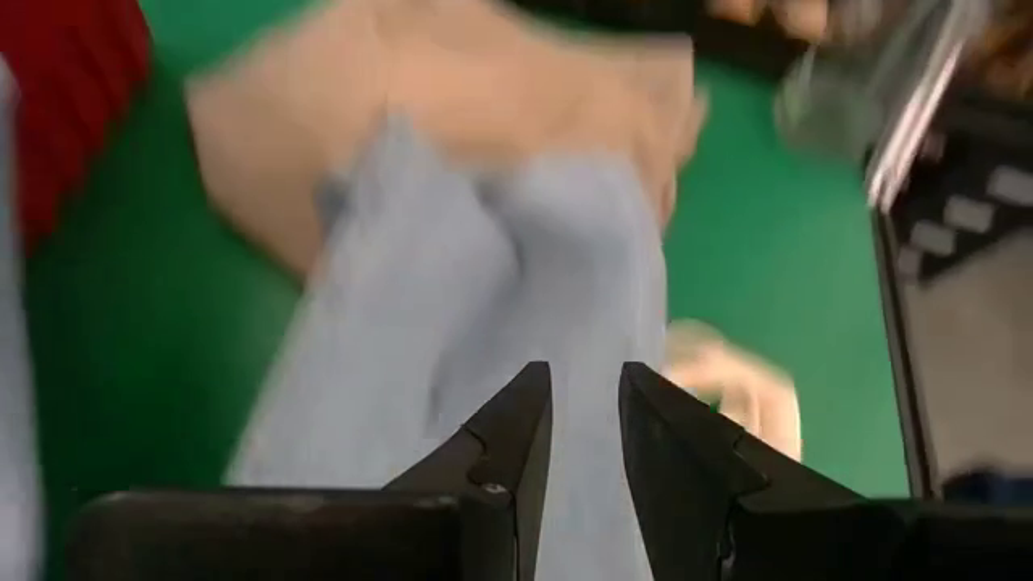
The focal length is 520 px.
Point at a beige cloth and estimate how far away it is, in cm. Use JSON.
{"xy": [518, 91], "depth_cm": 37.2}
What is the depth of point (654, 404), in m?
0.083
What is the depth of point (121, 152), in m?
0.331
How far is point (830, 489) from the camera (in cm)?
5.8
